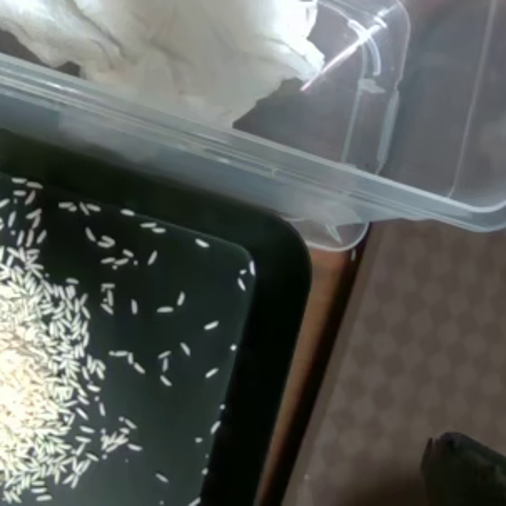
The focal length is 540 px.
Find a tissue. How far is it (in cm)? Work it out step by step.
Location: (184, 37)
Opposite edges: (30, 48), (316, 48)
Apparent span = 316 - 30 = 286 px
True span ≈ 12.8 cm
Depth = focal length * true span / apparent span = 540 * 12.8 / 286 = 24.2 cm
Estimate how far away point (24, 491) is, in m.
0.242
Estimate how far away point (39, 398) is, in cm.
24.4
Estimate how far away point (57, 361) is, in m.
0.247
